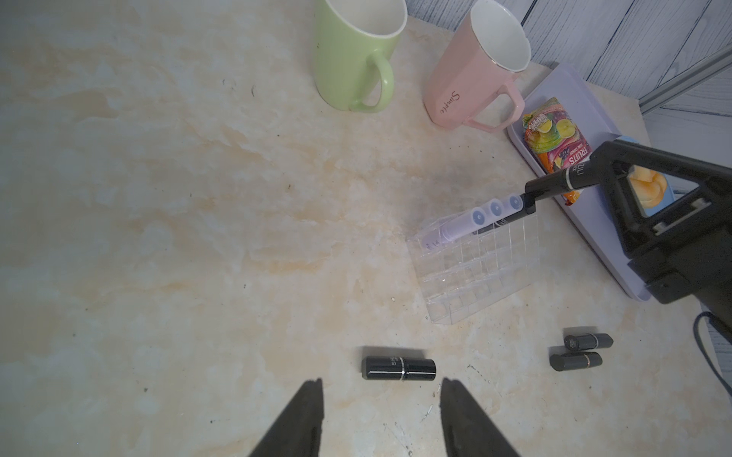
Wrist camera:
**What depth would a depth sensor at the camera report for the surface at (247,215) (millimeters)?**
244 millimetres

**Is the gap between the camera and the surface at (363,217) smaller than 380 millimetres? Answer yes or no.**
yes

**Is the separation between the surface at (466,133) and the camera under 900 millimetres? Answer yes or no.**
yes

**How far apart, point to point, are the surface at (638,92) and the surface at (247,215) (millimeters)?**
882 millimetres

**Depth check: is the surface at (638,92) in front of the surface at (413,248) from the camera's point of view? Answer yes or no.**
no

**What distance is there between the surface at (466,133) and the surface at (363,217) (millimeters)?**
211 millimetres

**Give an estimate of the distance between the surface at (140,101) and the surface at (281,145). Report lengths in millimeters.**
123 millimetres

